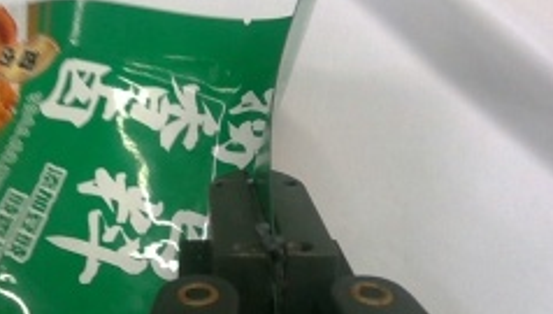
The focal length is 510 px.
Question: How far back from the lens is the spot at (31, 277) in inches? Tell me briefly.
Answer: 4.7 in, roughly.

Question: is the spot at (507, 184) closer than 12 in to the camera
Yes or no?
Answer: Yes.

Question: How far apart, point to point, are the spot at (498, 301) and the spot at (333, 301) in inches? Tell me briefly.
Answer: Around 3.5 in, point to point.

